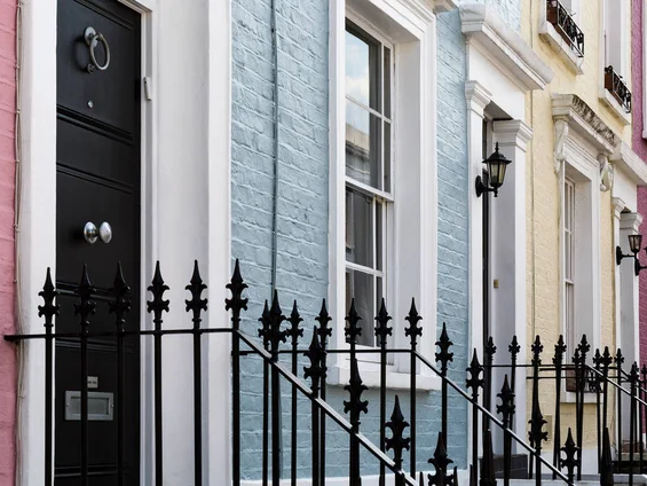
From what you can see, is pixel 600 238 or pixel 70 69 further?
pixel 600 238

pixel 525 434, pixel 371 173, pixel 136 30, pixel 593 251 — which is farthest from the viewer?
pixel 593 251

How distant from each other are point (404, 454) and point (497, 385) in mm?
2506

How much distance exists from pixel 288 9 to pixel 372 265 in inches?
71.8

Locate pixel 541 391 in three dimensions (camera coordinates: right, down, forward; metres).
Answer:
(1.76, 1.20, 11.11)

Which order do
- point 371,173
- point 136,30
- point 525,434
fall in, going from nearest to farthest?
point 136,30 → point 371,173 → point 525,434

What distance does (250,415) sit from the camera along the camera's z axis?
20.1 ft

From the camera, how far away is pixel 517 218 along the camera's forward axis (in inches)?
414

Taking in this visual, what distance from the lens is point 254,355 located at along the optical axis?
6.14 meters

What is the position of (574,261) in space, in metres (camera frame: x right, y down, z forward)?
(2.43, 0.18, 13.34)

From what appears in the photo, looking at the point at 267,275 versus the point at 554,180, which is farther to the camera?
the point at 554,180

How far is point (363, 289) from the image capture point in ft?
25.6

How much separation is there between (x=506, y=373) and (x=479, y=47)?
7.97ft

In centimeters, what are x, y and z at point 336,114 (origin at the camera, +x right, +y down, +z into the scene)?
(7, -67, 714)

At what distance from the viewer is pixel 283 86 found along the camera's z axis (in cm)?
670

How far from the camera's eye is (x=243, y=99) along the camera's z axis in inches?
248

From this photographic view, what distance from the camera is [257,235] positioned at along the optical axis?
6.34 metres

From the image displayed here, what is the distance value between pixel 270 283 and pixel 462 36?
3.49 m

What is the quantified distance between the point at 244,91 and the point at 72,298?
1.57 metres

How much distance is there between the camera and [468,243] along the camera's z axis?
9261 millimetres

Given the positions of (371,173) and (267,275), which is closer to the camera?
(267,275)

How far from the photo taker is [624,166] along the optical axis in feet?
48.8

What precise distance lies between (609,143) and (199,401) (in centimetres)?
979
